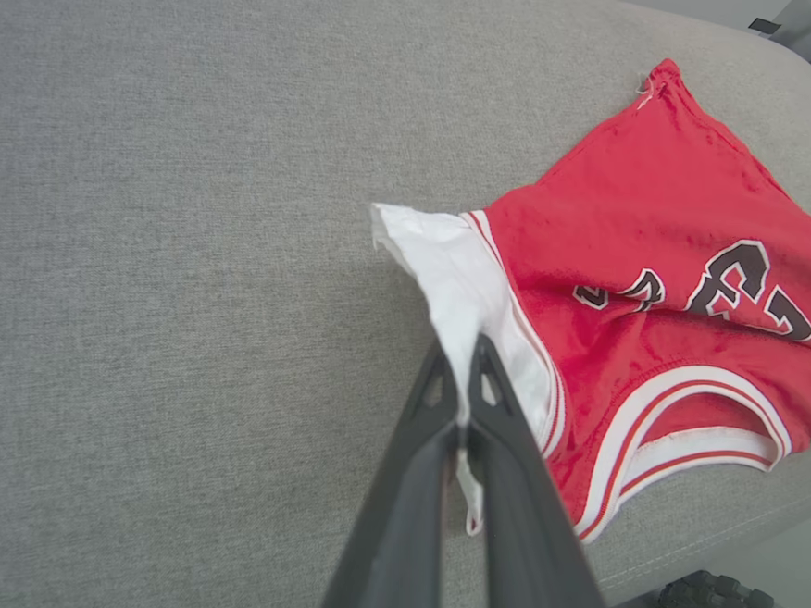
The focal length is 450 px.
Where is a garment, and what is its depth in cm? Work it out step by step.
Location: (686, 316)
Edge pixels: (588, 135), (764, 469)
Size in pixels = sqrt((764 - 588)^2 + (469 - 135)^2) = 378 px
True size: about 24.7 cm
Distance from the camera = focal length * true size / size in pixels = 450 * 24.7 / 378 = 29.4 cm
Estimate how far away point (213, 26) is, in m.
0.261
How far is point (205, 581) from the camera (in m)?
0.174
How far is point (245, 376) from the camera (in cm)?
19.8
